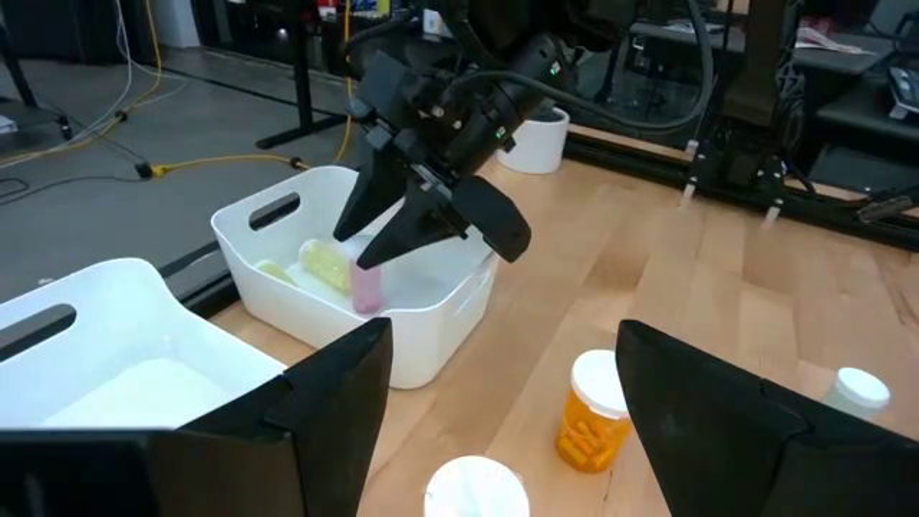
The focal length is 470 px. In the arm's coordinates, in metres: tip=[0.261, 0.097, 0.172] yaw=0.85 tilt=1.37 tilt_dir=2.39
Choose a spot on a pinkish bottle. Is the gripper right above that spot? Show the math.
Pinkish bottle: at (368, 285)
Spot straight below the gripper: below the picture
Gap right in the picture ≈ -0.067 m
Gap up in the picture ≈ 0.216 m
Picture right, in the arm's axes = (cos(yaw), sin(yaw)) = (cos(0.85), sin(0.85)) = (0.660, 0.751)
Picture up, in the arm's axes = (-sin(yaw), cos(yaw)) = (-0.751, 0.660)
Move = gap right × picture right + gap up × picture up = -0.067 × (0.660, 0.751) + 0.216 × (-0.751, 0.660) = (-0.206, 0.092) m
Target = tip + move = (0.261, 0.097) + (-0.206, 0.092) = (0.055, 0.189) m
Length of the move = √((-0.206)² + 0.092²) = 0.226 m
Lined up (within 0.02 m)? 0.226 ≥ 0.02, so no
